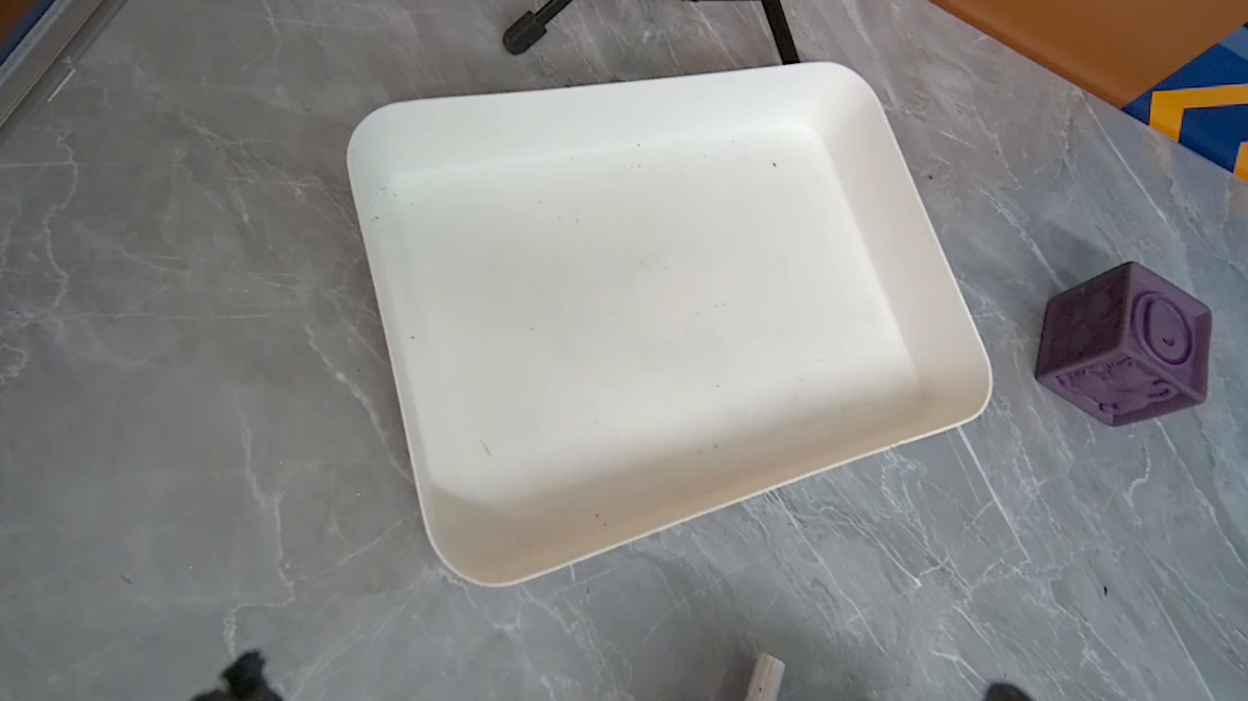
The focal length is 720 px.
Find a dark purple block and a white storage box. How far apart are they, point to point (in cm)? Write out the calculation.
Dark purple block: at (1121, 343), depth ≈ 36.5 cm
White storage box: at (630, 310), depth ≈ 34.6 cm
Difference in the image plane ≈ 25.1 cm
Depth difference = 36.5 - 34.6 = 1.9 cm
Straight-line distance = sqrt(difference in the image plane^2 + depth difference^2) = sqrt(25.1^2 + 1.9^2) = 25.2 cm
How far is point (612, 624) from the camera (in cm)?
29.8
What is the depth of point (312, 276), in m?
0.308
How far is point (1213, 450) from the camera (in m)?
0.434
